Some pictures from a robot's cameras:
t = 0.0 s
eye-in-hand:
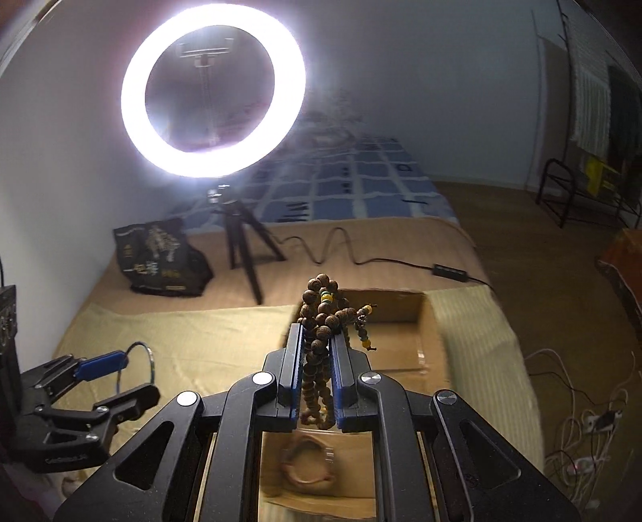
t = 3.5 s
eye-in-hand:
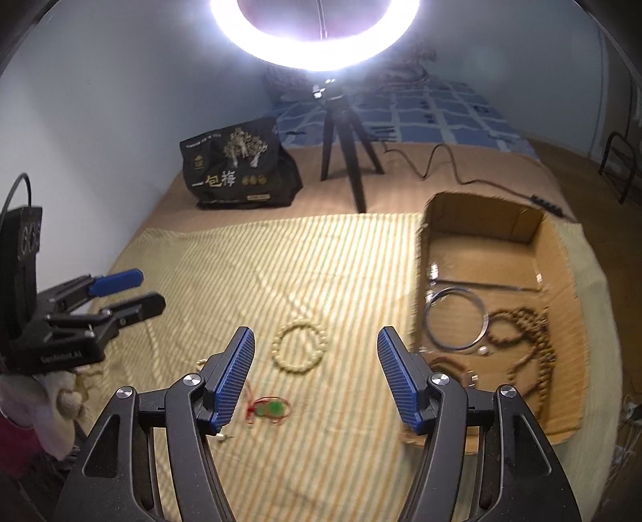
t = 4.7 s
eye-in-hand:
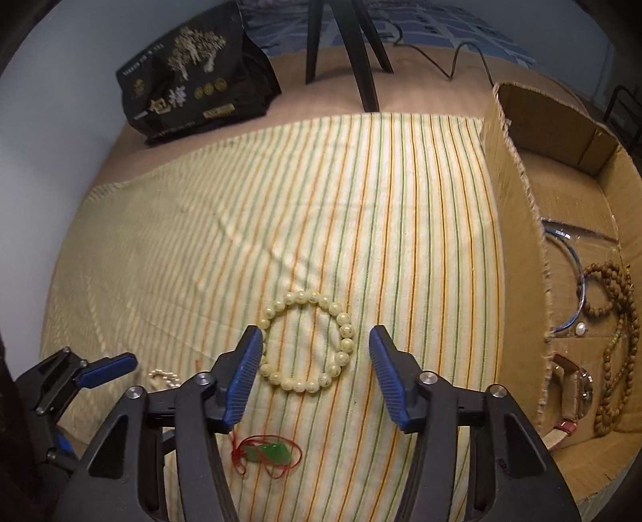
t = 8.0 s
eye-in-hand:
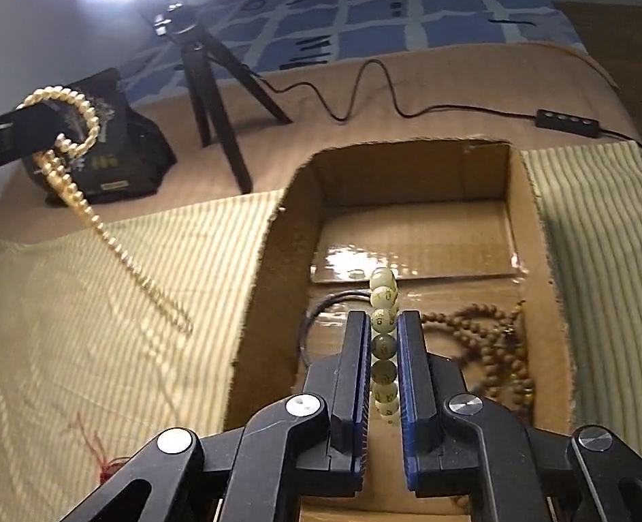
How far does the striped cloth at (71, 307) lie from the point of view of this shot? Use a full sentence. Relative to the camera, the striped cloth at (71, 307) sits at a depth of 394mm.
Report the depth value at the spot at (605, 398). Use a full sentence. The scene depth at the spot at (605, 398) is 211mm.
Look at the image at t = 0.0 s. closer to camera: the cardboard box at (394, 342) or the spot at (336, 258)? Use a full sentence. Between the spot at (336, 258) and the cardboard box at (394, 342), the nearer to the camera turns out to be the cardboard box at (394, 342).
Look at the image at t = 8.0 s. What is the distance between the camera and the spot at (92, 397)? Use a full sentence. From where the picture was taken, the spot at (92, 397) is about 321mm away.
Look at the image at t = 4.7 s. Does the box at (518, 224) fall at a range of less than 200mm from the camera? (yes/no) Yes
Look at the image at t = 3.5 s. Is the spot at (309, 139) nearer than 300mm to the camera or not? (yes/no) No
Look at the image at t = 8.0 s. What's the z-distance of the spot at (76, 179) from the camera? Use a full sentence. The distance between the camera and the spot at (76, 179) comes out to 493mm.
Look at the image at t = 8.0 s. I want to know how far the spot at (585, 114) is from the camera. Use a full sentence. The camera sees the spot at (585, 114) at a depth of 367mm.
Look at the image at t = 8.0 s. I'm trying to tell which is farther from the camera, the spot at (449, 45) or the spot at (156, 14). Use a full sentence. Ranking the spot at (449, 45) and the spot at (156, 14) by depth, the farther comes out as the spot at (449, 45).
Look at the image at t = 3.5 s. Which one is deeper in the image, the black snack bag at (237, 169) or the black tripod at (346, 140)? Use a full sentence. Of the black tripod at (346, 140) and the black snack bag at (237, 169), the more remote from the camera is the black snack bag.
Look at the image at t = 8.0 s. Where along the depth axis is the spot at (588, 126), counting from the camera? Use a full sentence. The camera is separated from the spot at (588, 126) by 344mm.
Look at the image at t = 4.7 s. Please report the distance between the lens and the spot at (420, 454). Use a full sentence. The scene depth at the spot at (420, 454) is 45mm.
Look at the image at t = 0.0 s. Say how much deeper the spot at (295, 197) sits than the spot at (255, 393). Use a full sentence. Along the optical axis, the spot at (295, 197) is offset behind the spot at (255, 393) by 676mm.
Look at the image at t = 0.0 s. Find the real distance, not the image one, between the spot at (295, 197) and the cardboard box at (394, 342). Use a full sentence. The segment joining the spot at (295, 197) and the cardboard box at (394, 342) has a length of 562mm.
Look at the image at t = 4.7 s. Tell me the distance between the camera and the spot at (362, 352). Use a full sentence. The spot at (362, 352) appears at a camera distance of 129mm.
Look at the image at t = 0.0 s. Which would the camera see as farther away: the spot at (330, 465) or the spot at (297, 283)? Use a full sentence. Of the spot at (330, 465) and the spot at (297, 283), the more remote from the camera is the spot at (297, 283).
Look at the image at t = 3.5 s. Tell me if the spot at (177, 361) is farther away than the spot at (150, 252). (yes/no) No
